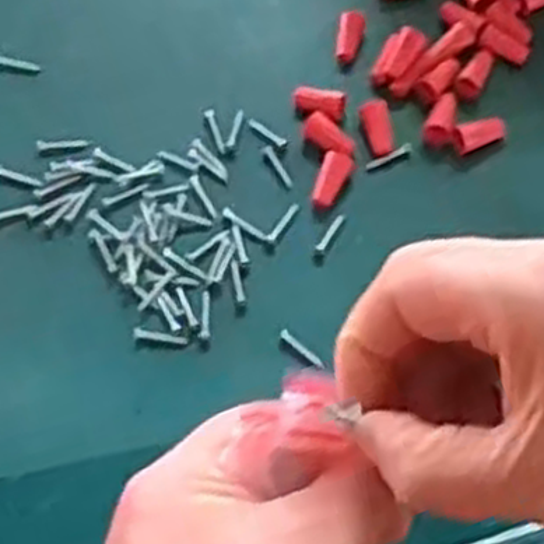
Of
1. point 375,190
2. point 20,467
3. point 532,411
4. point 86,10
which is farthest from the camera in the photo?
point 86,10

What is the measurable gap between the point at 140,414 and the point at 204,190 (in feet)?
0.319

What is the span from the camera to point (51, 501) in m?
0.406

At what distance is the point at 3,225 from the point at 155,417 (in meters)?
0.105

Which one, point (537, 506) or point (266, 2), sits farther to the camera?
point (266, 2)

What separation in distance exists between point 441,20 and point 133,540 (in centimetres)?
29.1

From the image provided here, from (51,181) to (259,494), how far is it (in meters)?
0.205

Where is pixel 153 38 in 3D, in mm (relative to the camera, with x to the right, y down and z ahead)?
(-53, -105, 489)

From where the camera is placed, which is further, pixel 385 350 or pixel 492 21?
pixel 492 21

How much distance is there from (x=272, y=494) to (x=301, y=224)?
16.4cm

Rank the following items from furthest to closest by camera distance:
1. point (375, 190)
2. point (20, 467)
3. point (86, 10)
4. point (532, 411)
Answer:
point (86, 10), point (375, 190), point (20, 467), point (532, 411)

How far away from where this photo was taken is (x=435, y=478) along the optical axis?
276 mm

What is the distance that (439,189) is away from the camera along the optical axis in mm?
458

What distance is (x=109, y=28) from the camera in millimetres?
492

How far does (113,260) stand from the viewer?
441mm

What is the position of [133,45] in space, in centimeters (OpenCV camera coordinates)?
(-6.2, -10.2, 48.8)

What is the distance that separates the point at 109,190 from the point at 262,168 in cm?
6.4

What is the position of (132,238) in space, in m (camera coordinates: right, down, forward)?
(-0.056, -0.014, 0.445)

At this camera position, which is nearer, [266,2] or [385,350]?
[385,350]

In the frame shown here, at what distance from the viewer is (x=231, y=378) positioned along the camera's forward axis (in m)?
0.421

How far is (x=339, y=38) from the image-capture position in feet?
1.561

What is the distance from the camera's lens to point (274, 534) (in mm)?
287

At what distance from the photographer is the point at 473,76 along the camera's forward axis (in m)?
0.466
